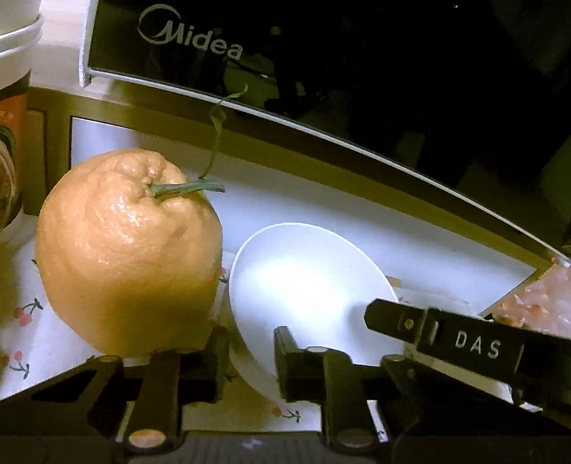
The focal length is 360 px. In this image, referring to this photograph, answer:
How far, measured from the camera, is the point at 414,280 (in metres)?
0.32

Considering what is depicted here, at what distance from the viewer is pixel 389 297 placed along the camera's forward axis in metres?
0.21

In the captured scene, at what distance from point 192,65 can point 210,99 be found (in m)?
0.02

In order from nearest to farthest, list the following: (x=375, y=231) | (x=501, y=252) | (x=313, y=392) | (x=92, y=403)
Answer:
(x=92, y=403) → (x=313, y=392) → (x=375, y=231) → (x=501, y=252)

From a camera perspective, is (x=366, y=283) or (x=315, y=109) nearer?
(x=315, y=109)

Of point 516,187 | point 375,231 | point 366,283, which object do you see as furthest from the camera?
point 375,231

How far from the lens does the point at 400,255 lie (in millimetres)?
290

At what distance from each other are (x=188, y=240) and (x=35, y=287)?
10.4 centimetres

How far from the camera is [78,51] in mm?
187

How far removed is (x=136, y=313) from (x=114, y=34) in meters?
0.11

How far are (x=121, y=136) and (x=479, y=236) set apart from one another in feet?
0.95

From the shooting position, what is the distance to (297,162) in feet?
0.70

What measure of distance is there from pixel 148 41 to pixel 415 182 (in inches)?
7.96

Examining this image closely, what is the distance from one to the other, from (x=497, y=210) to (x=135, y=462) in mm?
215

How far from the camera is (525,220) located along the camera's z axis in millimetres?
195

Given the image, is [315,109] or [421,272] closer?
[315,109]

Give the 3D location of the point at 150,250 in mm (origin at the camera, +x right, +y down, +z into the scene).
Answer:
(-49, 6, 121)

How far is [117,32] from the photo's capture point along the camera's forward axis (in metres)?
0.10

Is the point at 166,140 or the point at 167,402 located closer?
the point at 167,402

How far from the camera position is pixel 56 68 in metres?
0.17

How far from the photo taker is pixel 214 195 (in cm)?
22.6

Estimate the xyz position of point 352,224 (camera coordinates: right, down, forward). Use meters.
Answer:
(0.049, -0.006, 0.258)

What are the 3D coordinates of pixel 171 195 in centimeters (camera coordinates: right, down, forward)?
(-4.4, -1.4, 13.1)
